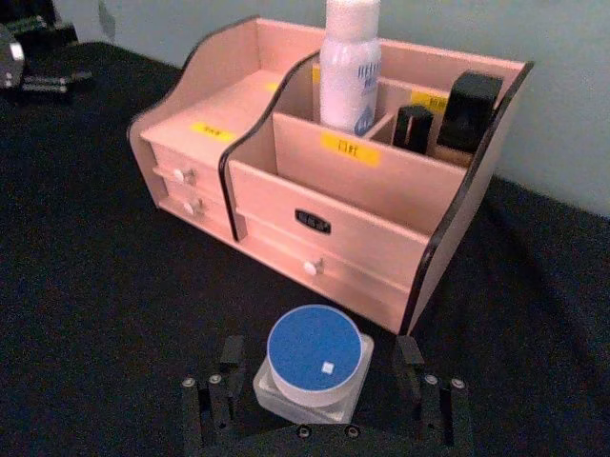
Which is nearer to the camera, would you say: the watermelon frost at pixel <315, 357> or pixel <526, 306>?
The watermelon frost at pixel <315, 357>
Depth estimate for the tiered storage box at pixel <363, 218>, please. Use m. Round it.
0.23 m
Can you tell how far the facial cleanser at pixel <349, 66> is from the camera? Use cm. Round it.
26 cm
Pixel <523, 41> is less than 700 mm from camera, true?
Yes
